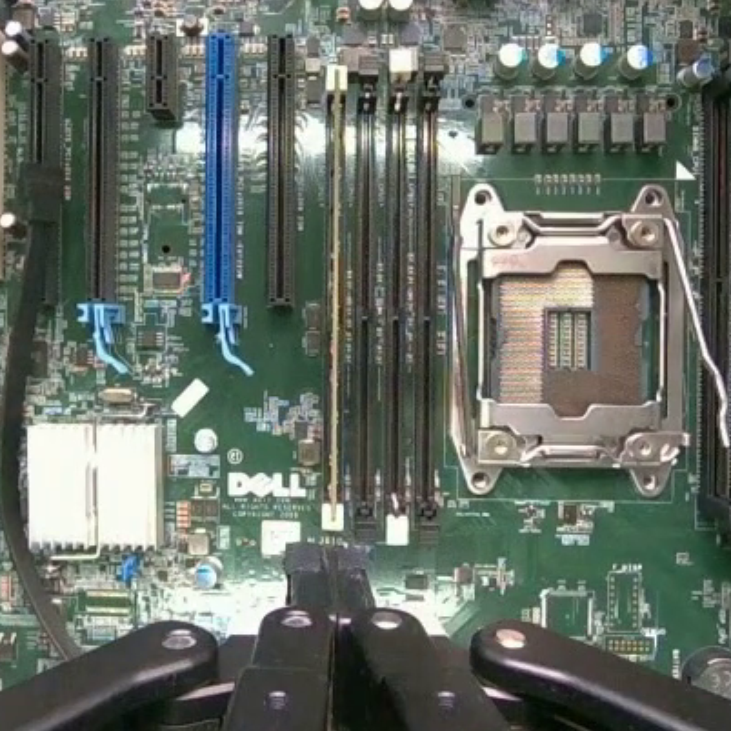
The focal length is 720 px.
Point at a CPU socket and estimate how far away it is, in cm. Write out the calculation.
Location: (570, 315)
Edge pixels: (568, 465), (571, 212)
Apparent span = √((571 − 568)² + (465 − 212)²) = 253 px
Actual span ≈ 8.3 cm
Distance from the camera = focal length × actual span / apparent span = 720 × 8.3 / 253 = 23.6 cm
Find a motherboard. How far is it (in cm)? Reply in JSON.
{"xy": [448, 255], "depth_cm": 24.0}
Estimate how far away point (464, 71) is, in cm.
24.1
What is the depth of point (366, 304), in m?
0.241
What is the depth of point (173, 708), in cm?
9.4
